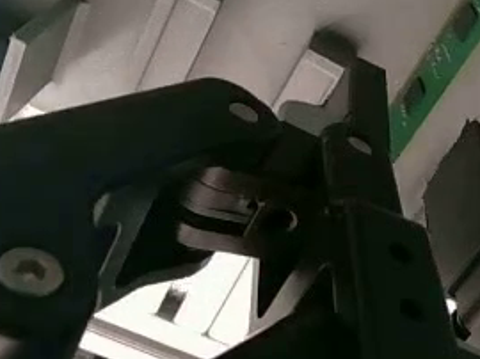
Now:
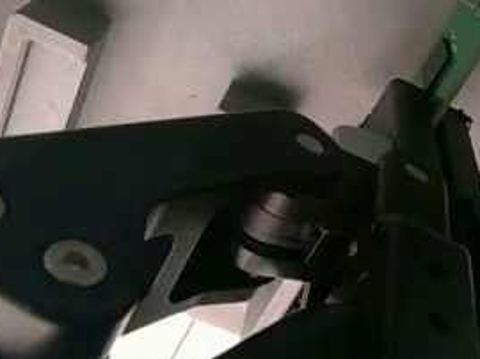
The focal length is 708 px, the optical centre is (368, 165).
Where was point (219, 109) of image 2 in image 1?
[302, 52]
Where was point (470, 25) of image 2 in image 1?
out of view
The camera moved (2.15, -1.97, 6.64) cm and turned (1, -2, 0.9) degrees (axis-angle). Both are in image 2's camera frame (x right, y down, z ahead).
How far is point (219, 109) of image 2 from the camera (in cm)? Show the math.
Same point in image 1: (302, 52)
Lens distortion: small
Without the rotation = (302, 52) rotated by (-1, 2, -0.9) degrees = (325, 66)
Disparity in x = 325 − 219 = 106 px
Pixels from centre = 325 − 368 = -43 px
Depth = (focal length × move right − pixels from centre × move ahead) / disparity = (708 × 2.15 − (-43) × 6.64) / 106 = (1522.2 − (-285.52)) / 106 = 1807.72 / 106 = 17.1 cm
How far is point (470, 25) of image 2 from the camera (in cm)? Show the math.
Same point in image 1: out of view, so can't triangulate
Depth by eye ≈ 14.7 cm
